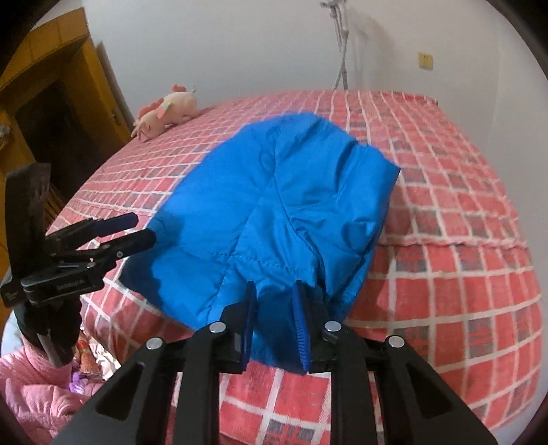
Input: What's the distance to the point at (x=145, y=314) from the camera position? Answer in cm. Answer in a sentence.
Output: In this image, the depth of the point at (x=145, y=314) is roughly 21.4 centimeters.
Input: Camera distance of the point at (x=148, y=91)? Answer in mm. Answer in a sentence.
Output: The estimated depth of the point at (x=148, y=91) from the camera is 1231 millimeters.
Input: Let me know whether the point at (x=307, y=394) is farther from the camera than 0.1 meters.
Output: Yes
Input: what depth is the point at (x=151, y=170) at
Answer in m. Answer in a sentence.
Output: The estimated depth of the point at (x=151, y=170) from the camera is 0.480 meters.
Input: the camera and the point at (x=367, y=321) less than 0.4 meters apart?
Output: Yes
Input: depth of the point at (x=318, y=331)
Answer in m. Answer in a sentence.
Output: From the lens, the point at (x=318, y=331) is about 0.074 meters away.
